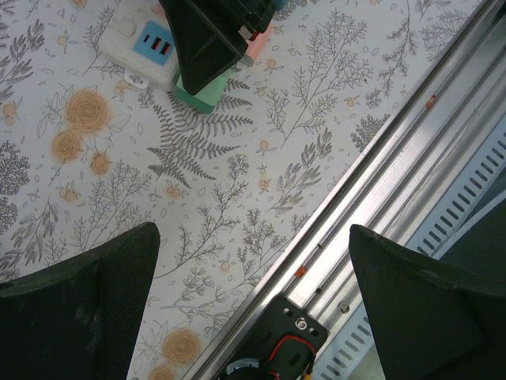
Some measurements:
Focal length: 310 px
In a left-right flipped copy of this picture, which side would the aluminium rail at (395, 150) be on relative to the plug at (203, 89), left or right?
A: right B: left
B
If the plug at (203, 89) and the aluminium rail at (395, 150) got mixed up and traded places, where would the plug at (203, 89) sit relative to the aluminium rail at (395, 150) afterward, right or left?
A: right B: left
A
